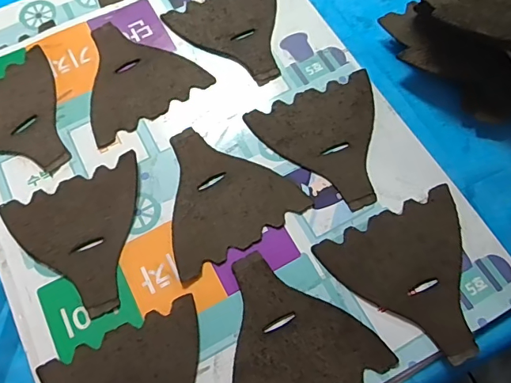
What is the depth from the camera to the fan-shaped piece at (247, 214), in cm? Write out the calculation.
Edges: (190, 128), (189, 282)
Real size across the line of sight ≈ 14.3 cm
Size in pixels = √((190 − 189)² + (282 − 128)²) = 154 px
Focal length ≈ 450 px
Depth = focal length × real size / size in pixels = 450 × 14.3 / 154 = 41.8 cm
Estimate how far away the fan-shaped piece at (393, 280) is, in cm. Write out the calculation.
Edges: (385, 210), (460, 364)
Real size across the line of sight ≈ 14.5 cm
Size in pixels = √((460 − 385)² + (364 − 210)²) = 171 px
Depth = focal length × real size / size in pixels = 450 × 14.5 / 171 = 38.2 cm
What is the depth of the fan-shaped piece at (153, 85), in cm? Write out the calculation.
Edges: (107, 22), (107, 146)
Real size across the line of sight ≈ 13.0 cm
Size in pixels = 146 − 22 = 124 px
Depth = focal length × real size / size in pixels = 450 × 13.0 / 124 = 47.2 cm
